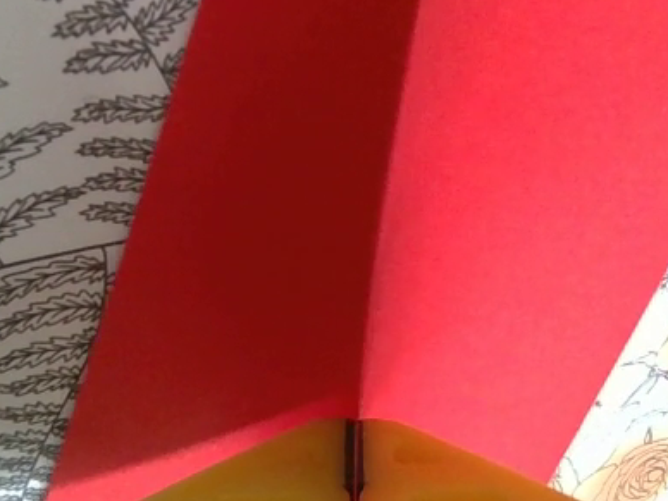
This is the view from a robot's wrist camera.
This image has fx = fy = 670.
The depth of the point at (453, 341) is 11.1 cm.
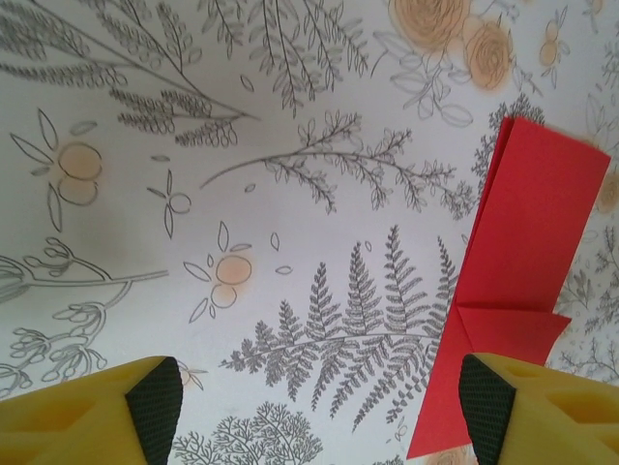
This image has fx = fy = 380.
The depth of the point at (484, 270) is 20.2 cm.
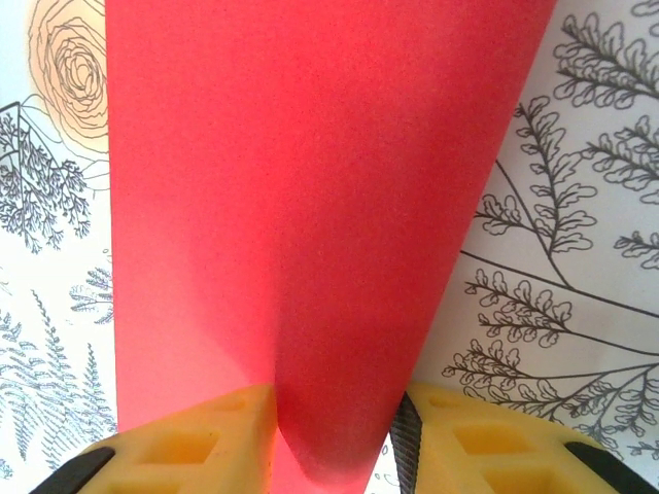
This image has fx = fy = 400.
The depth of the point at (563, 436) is 6.4 cm.
